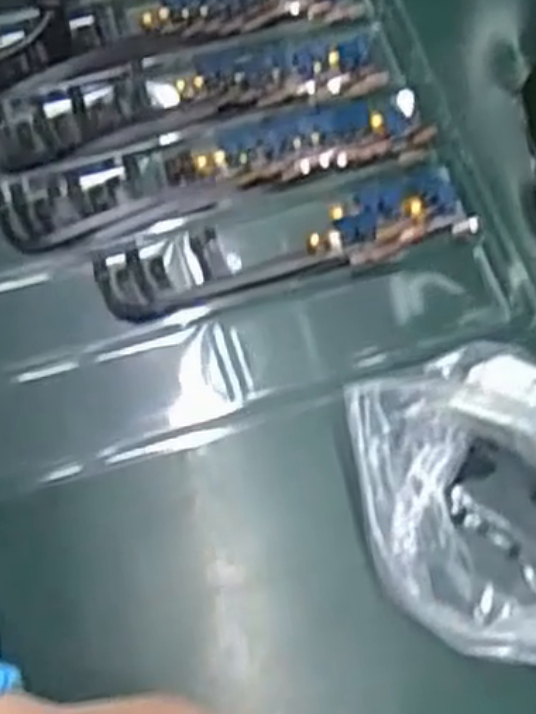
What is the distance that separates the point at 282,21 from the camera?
49.7 centimetres

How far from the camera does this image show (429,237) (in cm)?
46.3

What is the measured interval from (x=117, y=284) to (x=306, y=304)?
0.268ft

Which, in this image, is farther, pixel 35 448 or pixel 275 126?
pixel 275 126

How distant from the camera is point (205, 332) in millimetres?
440

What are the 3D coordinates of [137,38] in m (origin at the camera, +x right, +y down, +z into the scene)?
(-0.061, -0.149, 0.484)

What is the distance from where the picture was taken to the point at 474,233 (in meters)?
0.46

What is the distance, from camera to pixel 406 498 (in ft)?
1.33

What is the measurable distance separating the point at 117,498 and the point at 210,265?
106 mm

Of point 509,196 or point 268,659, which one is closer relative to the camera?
point 268,659

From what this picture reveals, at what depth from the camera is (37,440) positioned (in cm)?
42.4

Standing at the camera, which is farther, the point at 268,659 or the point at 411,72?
the point at 411,72

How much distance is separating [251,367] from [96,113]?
138 mm

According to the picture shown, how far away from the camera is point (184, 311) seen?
0.44 meters

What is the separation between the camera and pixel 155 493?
1.387 feet

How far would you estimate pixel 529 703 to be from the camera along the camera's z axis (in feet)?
1.35

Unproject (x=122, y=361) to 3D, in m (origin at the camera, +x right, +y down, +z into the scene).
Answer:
(-0.061, 0.002, 0.435)

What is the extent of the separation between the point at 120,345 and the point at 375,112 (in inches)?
6.42

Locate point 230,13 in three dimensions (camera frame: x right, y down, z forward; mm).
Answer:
(-18, -164, 495)

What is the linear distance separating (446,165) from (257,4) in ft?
0.40

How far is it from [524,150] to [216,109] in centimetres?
14.3
